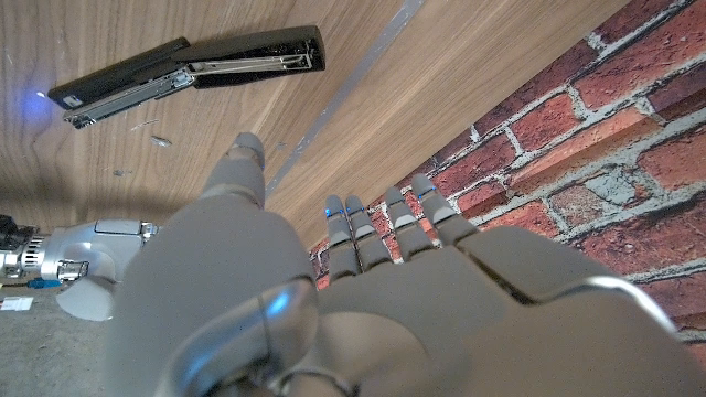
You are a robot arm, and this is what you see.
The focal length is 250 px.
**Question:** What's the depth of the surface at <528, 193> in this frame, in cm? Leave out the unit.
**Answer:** 40.5

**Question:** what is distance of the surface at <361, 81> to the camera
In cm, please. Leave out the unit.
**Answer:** 33.6

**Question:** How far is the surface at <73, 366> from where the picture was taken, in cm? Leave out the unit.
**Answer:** 54.8

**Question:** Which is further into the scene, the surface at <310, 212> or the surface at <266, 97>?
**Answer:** surface at <310, 212>

